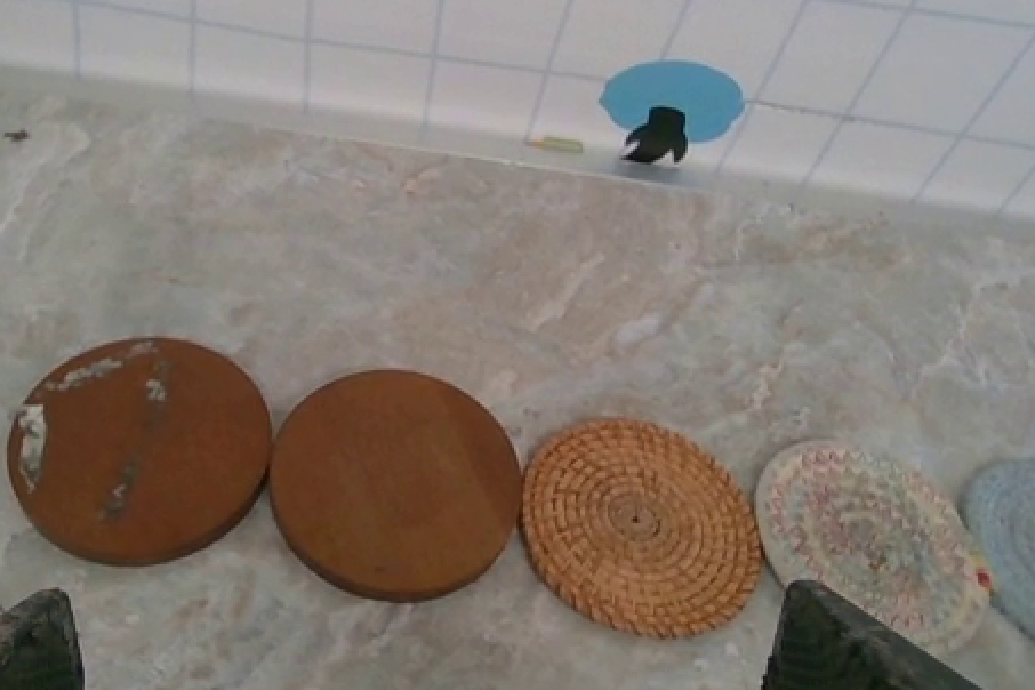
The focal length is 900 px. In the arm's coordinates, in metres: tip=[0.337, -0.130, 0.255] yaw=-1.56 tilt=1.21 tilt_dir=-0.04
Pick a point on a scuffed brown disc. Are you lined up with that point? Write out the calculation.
Scuffed brown disc: pixel (138, 446)
Where the gripper would land, going straight down: below the picture
Gap right in the picture: about -0.086 m
Gap up in the picture: about 0.174 m
Picture right, in the arm's axes = (cos(yaw), sin(yaw)) = (cos(-1.56), sin(-1.56)) = (0.011, -1.000)
Picture up, in the arm's axes = (-sin(yaw), cos(yaw)) = (1.000, 0.011)
Move = gap right * picture right + gap up * picture up = -0.086 * (0.011, -1.000) + 0.174 * (1.000, 0.011) = (0.173, 0.088) m
New position = tip + move = (0.337, -0.130) + (0.173, 0.088) = (0.510, -0.042) m
Length of the move = sqrt(0.173^2 + 0.088^2) = 0.194 m
Lined up (within 0.02 m)? 0.194 >= 0.02, so no
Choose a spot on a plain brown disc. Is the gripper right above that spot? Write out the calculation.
Plain brown disc: pixel (394, 471)
Where the gripper would land, going straight down: below the picture
Gap right in the picture: about 0.023 m
Gap up in the picture: about 0.171 m
Picture right, in the arm's axes = (cos(yaw), sin(yaw)) = (cos(-1.56), sin(-1.56)) = (0.011, -1.000)
Picture up, in the arm's axes = (-sin(yaw), cos(yaw)) = (1.000, 0.011)
Move = gap right * picture right + gap up * picture up = 0.023 * (0.011, -1.000) + 0.171 * (1.000, 0.011) = (0.171, -0.021) m
New position = tip + move = (0.337, -0.130) + (0.171, -0.021) = (0.508, -0.151) m
Length of the move = sqrt(0.171^2 + (-0.021)^2) = 0.172 m
Lined up (within 0.02 m)? 0.172 >= 0.02, so no
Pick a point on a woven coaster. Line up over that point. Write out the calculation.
Woven coaster: pixel (636, 526)
Where the gripper would land, going straight down: below the picture
Gap right in the picture: about 0.131 m
Gap up in the picture: about 0.156 m
Picture right, in the arm's axes = (cos(yaw), sin(yaw)) = (cos(-1.56), sin(-1.56)) = (0.011, -1.000)
Picture up, in the arm's axes = (-sin(yaw), cos(yaw)) = (1.000, 0.011)
Move = gap right * picture right + gap up * picture up = 0.131 * (0.011, -1.000) + 0.156 * (1.000, 0.011) = (0.157, -0.129) m
New position = tip + move = (0.337, -0.130) + (0.157, -0.129) = (0.494, -0.259) m
Length of the move = sqrt(0.157^2 + (-0.129)^2) = 0.203 m
Already lined up (within 0.02 m)? 0.203 >= 0.02, so no
